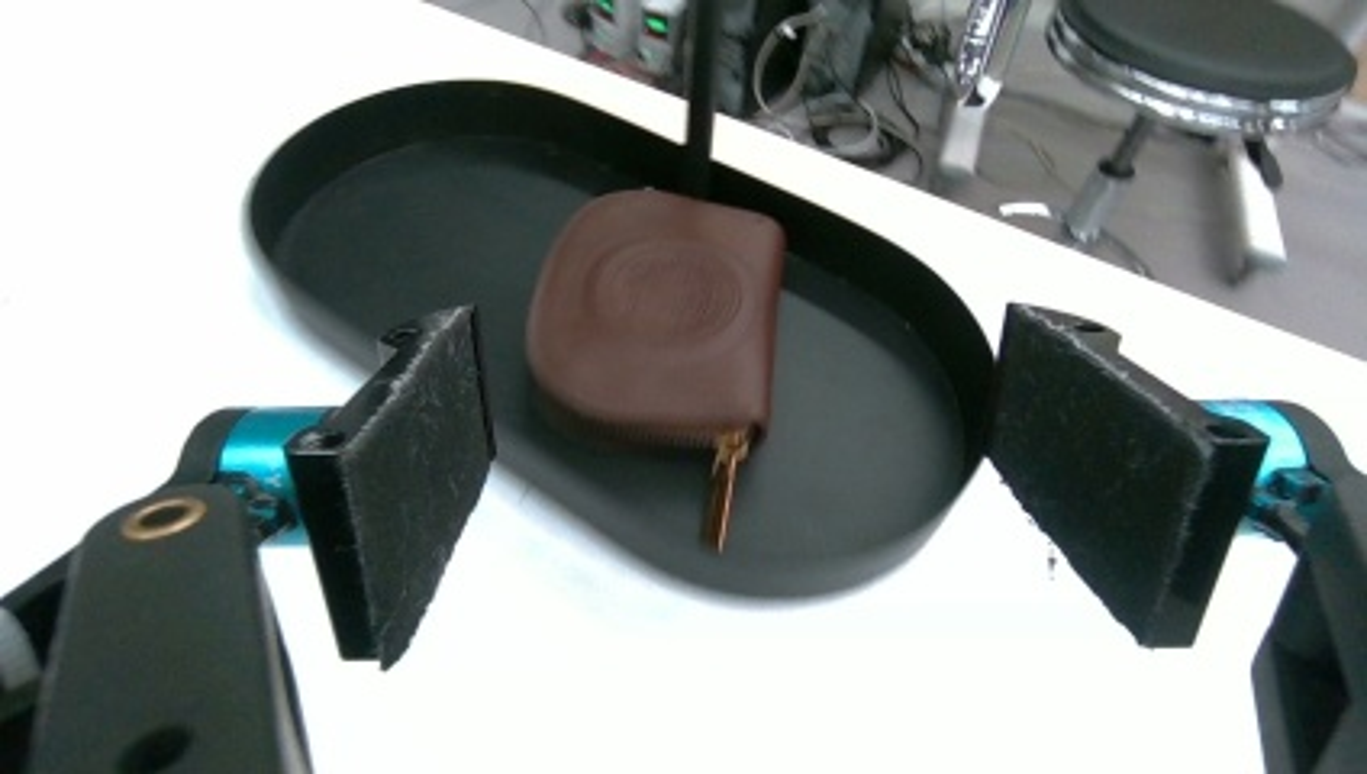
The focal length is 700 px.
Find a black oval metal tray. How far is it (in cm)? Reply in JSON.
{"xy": [420, 191], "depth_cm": 31.5}
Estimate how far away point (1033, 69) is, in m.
1.859
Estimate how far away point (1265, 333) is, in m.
0.327
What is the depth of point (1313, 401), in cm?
29.6
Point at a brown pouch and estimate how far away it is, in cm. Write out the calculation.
Location: (652, 317)
Opposite edges: (528, 332), (770, 387)
Size in the image = √((770 − 528)² + (387 − 332)²) = 248 px
Physical size ≈ 8.1 cm
Depth = focal length × physical size / size in the image = 700 × 8.1 / 248 = 22.9 cm
